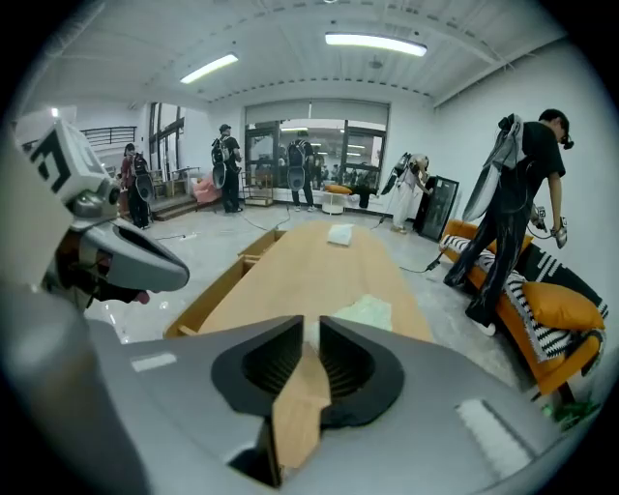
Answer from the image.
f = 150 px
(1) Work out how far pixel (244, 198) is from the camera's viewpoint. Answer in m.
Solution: around 3.40 m
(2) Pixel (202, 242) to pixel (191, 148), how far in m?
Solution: around 4.25 m
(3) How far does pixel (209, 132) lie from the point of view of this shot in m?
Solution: around 2.97 m
